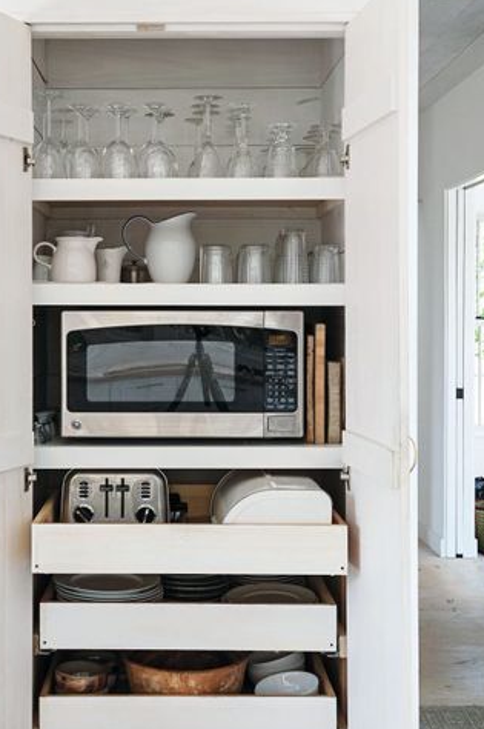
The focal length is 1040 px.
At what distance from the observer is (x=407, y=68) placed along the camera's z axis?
6.62 feet

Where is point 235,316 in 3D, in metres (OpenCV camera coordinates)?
(-0.02, -0.11, 2.43)

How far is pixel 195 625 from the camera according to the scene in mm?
2313

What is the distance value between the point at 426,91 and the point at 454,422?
5.62ft

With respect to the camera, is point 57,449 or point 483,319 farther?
point 483,319

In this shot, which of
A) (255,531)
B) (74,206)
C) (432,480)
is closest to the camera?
(255,531)

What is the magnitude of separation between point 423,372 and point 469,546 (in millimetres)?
976

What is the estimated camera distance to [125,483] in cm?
244

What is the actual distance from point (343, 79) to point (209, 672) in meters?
1.43

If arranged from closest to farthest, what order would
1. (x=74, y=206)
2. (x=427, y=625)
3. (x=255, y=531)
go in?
(x=255, y=531)
(x=74, y=206)
(x=427, y=625)

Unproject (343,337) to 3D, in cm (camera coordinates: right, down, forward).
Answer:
(24, -6, 254)

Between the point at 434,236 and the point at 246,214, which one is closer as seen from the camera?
the point at 246,214

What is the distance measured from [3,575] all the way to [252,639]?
1.86 ft

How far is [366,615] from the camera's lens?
2.23 m

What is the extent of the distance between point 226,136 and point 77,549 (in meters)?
1.22

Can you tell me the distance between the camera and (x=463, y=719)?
3.39 metres

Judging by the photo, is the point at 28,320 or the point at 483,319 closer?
the point at 28,320

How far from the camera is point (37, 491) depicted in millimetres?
2723

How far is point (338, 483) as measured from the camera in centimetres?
276

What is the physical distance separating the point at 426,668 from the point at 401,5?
2.65 meters

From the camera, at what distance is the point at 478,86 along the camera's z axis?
4966 mm

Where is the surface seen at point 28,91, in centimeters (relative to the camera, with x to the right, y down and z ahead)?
(-48, -61, 231)

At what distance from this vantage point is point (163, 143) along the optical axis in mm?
2434
